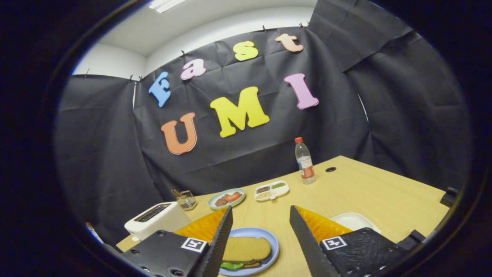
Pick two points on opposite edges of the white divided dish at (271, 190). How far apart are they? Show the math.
Actual size ≈ 17.0 cm
Edge pixels: (253, 197), (288, 185)
Size in the image = √((288 − 253)² + (197 − 185)²) = 37 px
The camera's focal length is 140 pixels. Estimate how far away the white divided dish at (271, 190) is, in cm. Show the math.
Depth = focal length × actual size / size in the image = 140 × 17.0 / 37 = 64.3 cm
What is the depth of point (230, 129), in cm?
96.0
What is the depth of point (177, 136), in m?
0.940
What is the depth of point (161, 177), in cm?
91.0
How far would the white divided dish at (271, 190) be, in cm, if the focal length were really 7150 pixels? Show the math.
Depth = focal length × actual size / size in the image = 7150 × 17.0 / 37 = 3285.1 cm
